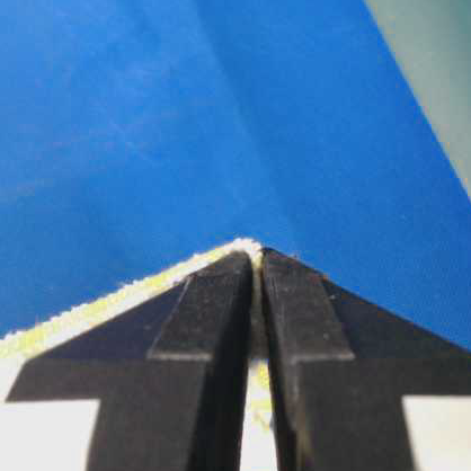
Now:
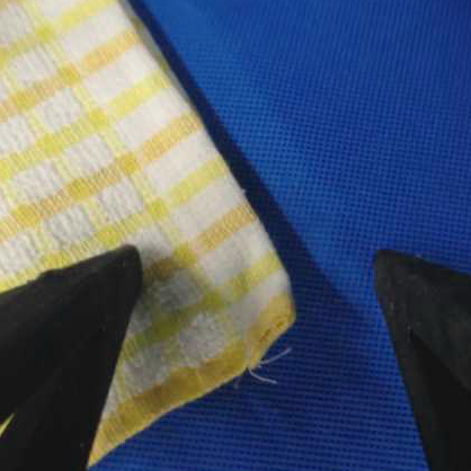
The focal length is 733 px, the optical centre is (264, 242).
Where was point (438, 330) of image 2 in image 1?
on the gripper
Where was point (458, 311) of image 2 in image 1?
on the gripper
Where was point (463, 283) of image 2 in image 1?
on the gripper
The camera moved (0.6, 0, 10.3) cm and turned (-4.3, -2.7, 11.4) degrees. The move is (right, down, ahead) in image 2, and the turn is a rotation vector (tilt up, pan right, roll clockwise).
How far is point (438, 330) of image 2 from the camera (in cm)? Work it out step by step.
In image 1: it moves with the camera, so can't triangulate
Estimated depth ≈ 11.9 cm
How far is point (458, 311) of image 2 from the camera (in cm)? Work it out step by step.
In image 1: it moves with the camera, so can't triangulate
Estimated depth ≈ 11.1 cm
